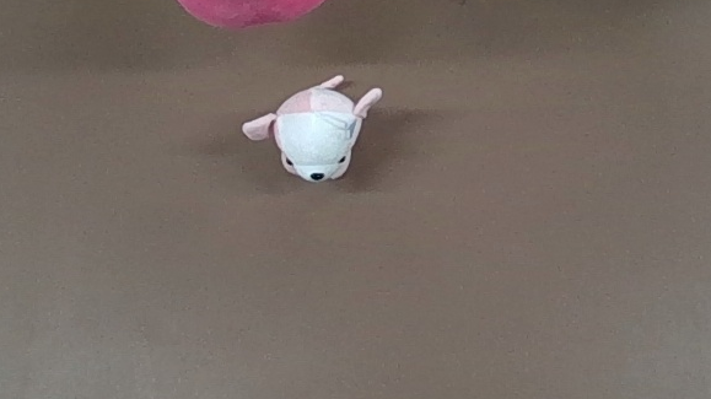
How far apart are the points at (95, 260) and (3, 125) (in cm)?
24.4
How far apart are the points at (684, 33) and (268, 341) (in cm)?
72.7
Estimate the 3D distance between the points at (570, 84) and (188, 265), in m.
0.582
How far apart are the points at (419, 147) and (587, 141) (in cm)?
23.1
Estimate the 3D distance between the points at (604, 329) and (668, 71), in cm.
37.6
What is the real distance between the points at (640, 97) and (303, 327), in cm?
55.9
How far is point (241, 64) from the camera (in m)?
1.169
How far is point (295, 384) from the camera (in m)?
1.013
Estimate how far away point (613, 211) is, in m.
1.079
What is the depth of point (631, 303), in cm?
103.8
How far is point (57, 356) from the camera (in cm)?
102.9
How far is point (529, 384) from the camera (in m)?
1.005
